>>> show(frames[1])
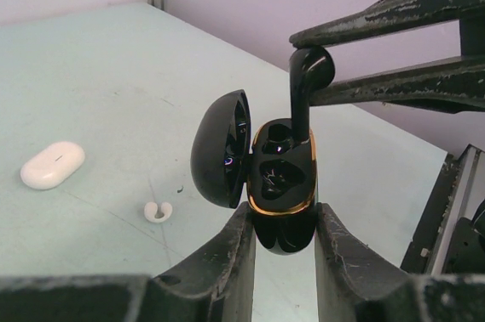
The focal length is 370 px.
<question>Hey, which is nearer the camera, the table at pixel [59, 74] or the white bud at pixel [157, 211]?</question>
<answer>the white bud</answer>
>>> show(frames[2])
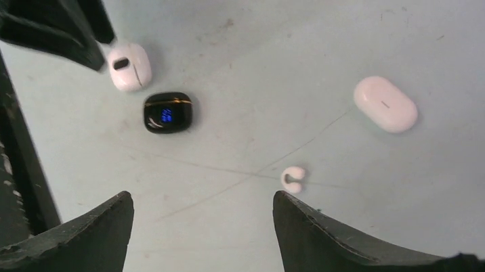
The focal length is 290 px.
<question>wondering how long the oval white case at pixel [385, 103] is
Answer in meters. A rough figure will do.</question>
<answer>0.07 metres</answer>
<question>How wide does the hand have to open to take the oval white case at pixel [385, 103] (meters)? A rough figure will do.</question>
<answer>0.04 metres</answer>
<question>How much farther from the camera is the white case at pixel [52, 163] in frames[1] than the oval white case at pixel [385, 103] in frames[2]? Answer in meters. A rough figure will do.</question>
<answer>0.08 metres</answer>
